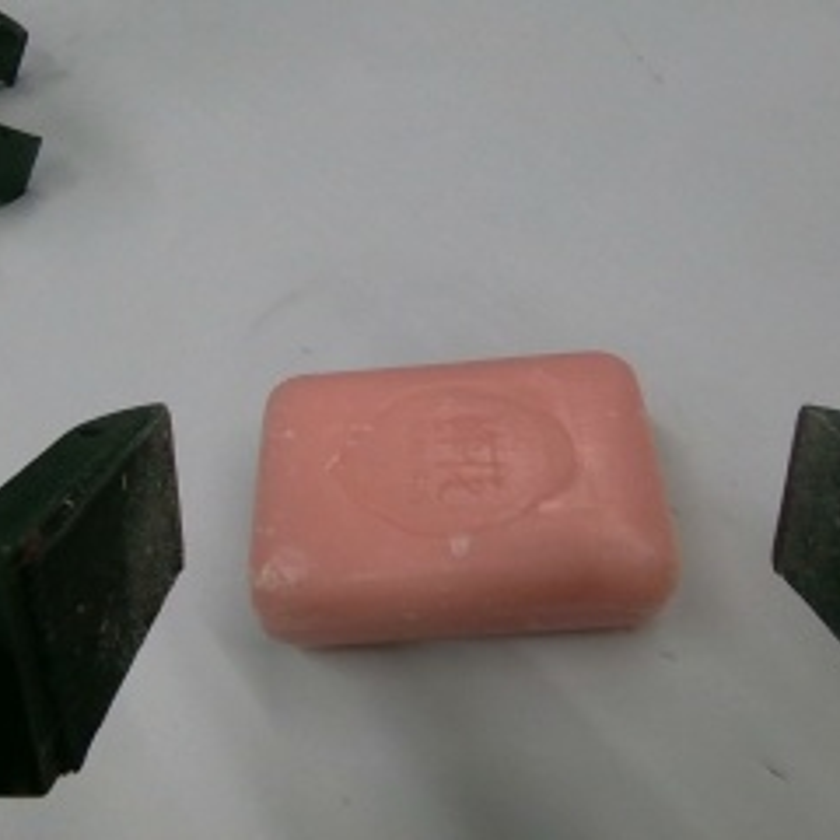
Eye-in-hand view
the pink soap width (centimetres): 5.2
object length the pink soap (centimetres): 7.5
